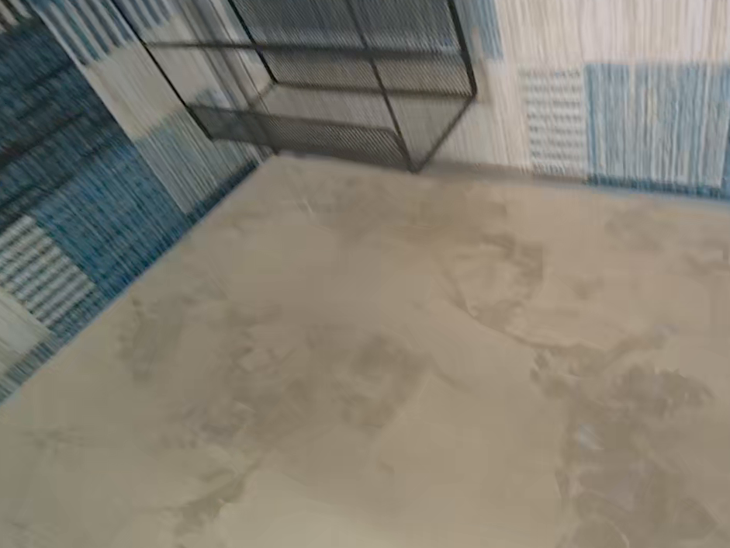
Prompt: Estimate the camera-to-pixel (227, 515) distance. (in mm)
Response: That's 406 mm.

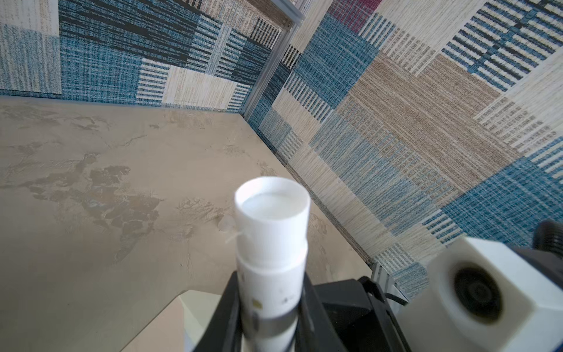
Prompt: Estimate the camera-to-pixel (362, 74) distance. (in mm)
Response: That's 590 mm.

